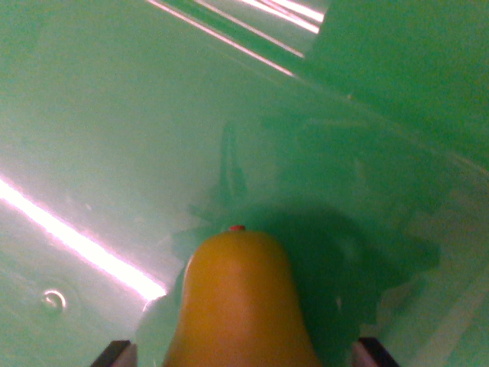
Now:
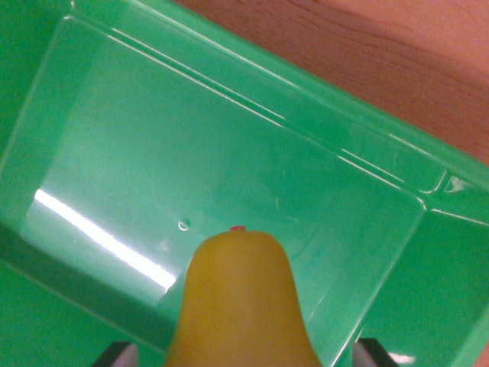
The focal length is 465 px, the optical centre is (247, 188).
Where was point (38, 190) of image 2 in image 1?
out of view
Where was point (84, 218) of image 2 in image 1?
out of view
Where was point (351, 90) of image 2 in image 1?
out of view
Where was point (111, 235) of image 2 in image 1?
out of view
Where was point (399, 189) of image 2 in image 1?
out of view
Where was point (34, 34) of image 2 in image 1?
out of view
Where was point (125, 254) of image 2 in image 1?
out of view
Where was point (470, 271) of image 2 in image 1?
out of view
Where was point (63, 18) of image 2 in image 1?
out of view
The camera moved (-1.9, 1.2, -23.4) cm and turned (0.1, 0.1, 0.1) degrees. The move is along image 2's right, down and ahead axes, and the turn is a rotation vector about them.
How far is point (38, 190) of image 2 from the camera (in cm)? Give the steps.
In image 1: out of view, so can't triangulate
Estimated depth: about 42.3 cm
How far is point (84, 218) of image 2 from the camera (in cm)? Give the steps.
In image 1: out of view, so can't triangulate
Estimated depth: about 42.1 cm
